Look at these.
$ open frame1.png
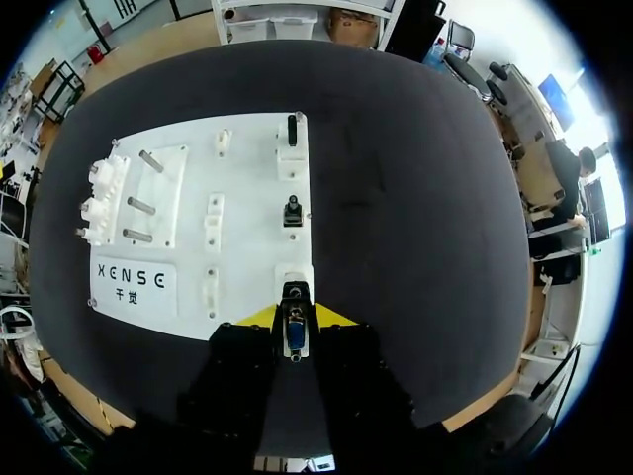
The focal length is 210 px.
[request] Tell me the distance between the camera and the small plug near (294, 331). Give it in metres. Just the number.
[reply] 0.095
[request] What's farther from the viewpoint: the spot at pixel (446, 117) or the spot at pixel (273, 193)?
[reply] spot at pixel (446, 117)
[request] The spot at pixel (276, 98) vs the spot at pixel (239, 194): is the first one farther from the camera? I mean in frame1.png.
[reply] Yes.
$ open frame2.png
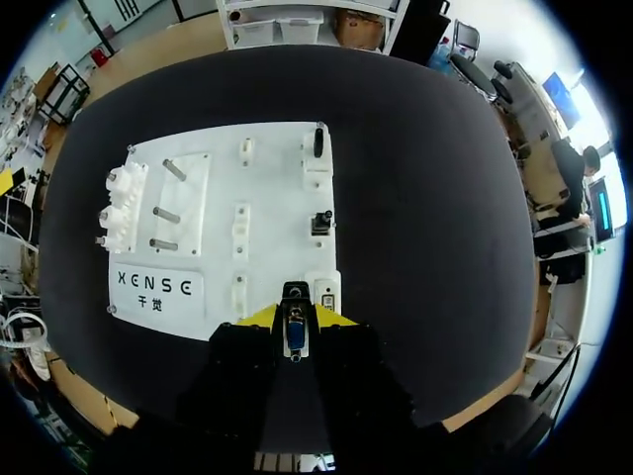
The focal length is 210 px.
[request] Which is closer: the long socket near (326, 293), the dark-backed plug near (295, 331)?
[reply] dark-backed plug
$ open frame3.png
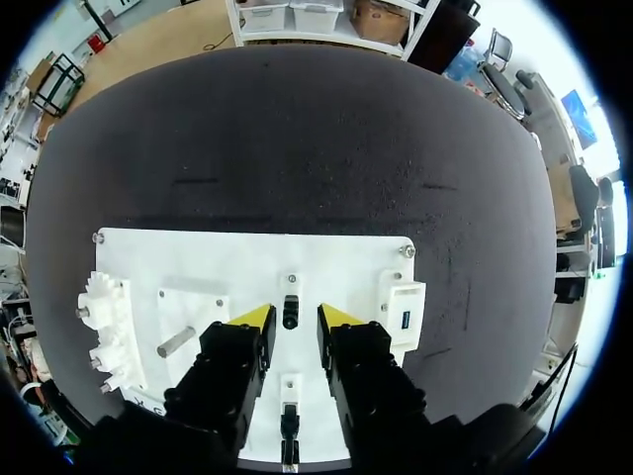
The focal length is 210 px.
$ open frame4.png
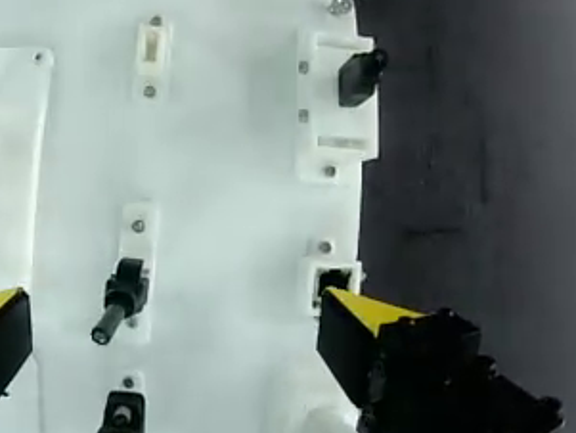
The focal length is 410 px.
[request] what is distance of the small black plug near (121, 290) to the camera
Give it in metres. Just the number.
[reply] 0.117
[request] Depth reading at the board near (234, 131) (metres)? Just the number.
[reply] 0.164
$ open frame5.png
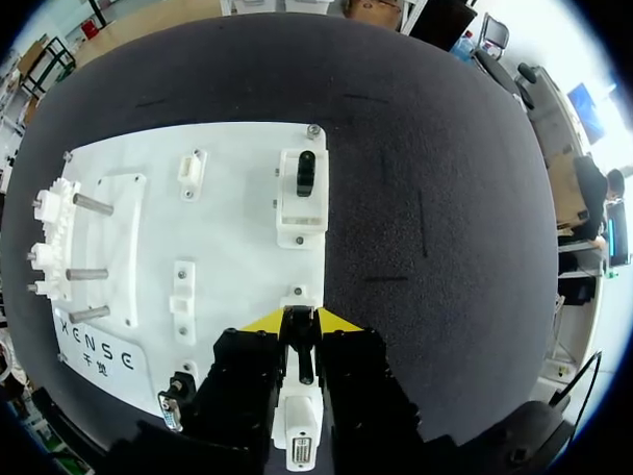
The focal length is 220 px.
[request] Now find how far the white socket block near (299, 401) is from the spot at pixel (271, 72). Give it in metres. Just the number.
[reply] 0.257
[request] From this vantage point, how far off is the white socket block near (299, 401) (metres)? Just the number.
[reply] 0.098
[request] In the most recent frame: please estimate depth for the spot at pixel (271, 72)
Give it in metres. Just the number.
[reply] 0.161
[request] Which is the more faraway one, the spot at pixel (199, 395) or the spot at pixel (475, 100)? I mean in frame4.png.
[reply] spot at pixel (475, 100)
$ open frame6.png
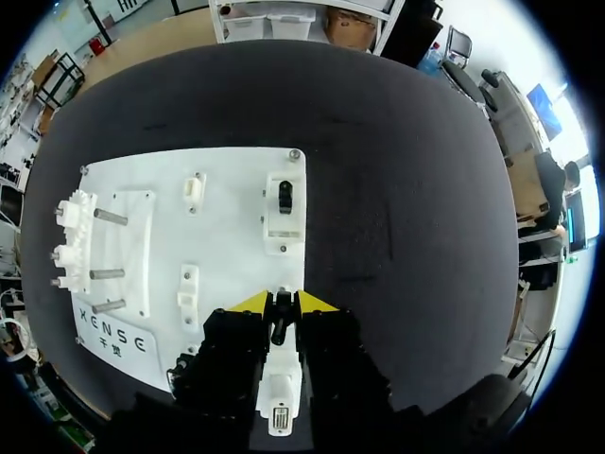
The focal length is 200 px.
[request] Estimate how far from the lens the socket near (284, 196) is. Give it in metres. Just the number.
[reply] 0.114
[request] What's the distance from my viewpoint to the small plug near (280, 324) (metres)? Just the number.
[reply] 0.092
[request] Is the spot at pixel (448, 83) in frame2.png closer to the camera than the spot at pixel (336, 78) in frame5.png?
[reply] No.
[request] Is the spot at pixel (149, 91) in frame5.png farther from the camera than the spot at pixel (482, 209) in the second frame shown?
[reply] No.
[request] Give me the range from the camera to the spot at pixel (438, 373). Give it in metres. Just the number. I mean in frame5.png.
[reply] 0.156
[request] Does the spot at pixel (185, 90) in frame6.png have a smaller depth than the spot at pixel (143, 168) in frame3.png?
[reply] No.
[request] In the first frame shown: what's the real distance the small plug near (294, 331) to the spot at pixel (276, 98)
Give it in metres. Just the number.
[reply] 0.267
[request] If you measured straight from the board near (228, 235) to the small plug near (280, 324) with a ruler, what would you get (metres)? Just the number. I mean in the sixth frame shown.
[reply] 0.087
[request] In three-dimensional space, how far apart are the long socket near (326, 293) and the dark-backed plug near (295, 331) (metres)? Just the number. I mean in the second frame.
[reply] 0.053
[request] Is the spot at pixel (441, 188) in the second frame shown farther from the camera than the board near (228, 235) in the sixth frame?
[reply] Yes.
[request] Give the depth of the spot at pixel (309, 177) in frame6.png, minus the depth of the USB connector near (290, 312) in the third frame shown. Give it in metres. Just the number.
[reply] 0.068
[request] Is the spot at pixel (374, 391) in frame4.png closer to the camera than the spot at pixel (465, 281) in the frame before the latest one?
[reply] Yes.
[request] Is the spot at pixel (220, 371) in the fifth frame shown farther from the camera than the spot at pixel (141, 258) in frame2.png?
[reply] No.
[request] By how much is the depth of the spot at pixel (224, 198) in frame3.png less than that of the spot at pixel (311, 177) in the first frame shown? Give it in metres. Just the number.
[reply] 0.067
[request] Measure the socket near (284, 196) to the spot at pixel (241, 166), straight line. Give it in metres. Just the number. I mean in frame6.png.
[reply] 0.073
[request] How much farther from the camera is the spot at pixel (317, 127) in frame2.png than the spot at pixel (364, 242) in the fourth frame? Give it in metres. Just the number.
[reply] 0.034
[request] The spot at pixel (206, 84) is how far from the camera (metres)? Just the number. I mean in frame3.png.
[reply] 0.159
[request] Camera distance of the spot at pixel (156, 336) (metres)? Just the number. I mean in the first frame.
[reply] 0.169
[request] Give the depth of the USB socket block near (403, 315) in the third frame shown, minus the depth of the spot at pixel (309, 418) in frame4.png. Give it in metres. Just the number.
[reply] -0.026
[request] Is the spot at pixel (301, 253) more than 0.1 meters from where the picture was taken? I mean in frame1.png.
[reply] Yes.
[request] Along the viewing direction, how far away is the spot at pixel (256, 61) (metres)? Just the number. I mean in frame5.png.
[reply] 0.161
